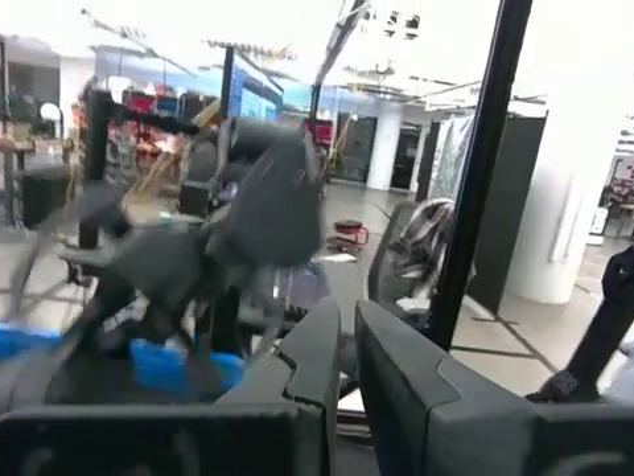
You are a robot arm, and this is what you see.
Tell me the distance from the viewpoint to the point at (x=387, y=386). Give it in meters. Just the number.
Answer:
0.074
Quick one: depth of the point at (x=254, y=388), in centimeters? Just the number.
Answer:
6.2
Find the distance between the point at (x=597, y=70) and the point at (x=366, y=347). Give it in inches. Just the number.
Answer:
171.1
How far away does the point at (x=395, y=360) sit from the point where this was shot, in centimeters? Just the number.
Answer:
7.1
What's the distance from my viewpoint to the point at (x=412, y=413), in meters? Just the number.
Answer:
0.064
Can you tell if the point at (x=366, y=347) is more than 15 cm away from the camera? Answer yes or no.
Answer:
No.
